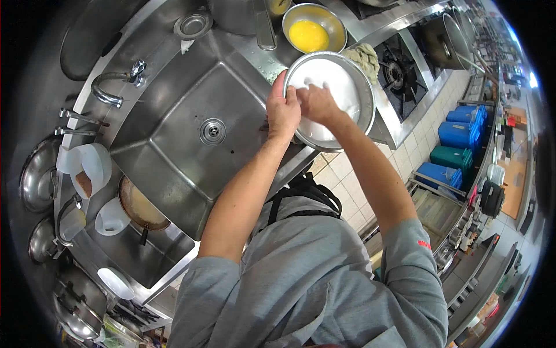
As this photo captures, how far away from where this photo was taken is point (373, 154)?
29.3cm

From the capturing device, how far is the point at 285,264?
0.789 ft

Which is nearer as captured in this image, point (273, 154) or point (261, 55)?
point (273, 154)

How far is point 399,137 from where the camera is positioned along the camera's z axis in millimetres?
594

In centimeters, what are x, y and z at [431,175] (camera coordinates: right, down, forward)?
(205.3, 2.6, 175.3)

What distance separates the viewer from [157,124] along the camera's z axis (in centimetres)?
64.5

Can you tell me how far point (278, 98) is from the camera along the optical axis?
34.0 centimetres

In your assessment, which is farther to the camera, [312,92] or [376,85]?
[376,85]

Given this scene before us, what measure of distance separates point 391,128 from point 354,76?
30.3 cm

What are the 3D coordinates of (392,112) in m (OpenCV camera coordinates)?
(0.433, -0.232, 0.557)

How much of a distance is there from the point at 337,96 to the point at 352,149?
180 millimetres

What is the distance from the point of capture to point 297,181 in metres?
1.34

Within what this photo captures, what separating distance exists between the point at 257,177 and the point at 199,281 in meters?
0.20

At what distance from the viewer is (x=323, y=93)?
37.5cm

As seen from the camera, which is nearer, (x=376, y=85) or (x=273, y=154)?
(x=273, y=154)

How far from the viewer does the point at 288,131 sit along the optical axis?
343 mm

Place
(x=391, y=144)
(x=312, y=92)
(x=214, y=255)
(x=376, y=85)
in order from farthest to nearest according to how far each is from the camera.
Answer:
1. (x=391, y=144)
2. (x=376, y=85)
3. (x=312, y=92)
4. (x=214, y=255)

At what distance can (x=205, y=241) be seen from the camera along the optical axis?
25.6 centimetres

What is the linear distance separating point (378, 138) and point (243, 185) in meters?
0.63

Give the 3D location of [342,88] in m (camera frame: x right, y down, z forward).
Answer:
(0.168, -0.225, 0.415)

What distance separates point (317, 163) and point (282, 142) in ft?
3.97

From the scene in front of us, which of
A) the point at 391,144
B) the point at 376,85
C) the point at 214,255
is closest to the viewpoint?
the point at 214,255

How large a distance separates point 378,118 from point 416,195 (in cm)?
165.4
